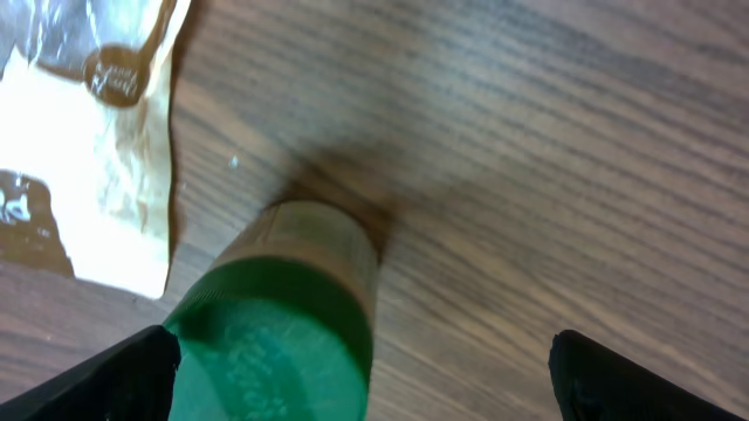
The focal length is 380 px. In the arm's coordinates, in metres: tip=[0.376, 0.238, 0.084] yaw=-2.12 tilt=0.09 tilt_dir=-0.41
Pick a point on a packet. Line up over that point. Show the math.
Packet: pixel (84, 47)
Going straight down, the gripper lands at: (374, 220)
Offset right in the image ≈ -0.104 m
Offset up in the image ≈ 0.074 m
Image right, in the arm's axes = (cos(yaw), sin(yaw)) = (cos(-2.12), sin(-2.12)) = (-0.522, -0.853)
Image up, in the arm's axes = (-sin(yaw), cos(yaw)) = (0.853, -0.522)
Move = offset right · image right + offset up · image up = -0.104 · (-0.522, -0.853) + 0.074 · (0.853, -0.522) = (0.117, 0.050) m
Target = tip + move = (0.376, 0.238) + (0.117, 0.050) = (0.493, 0.288) m
Distance to move = √(0.117² + 0.050²) = 0.127 m
Lined up before moving (within 0.02 m)? 0.127 ≥ 0.02, so no
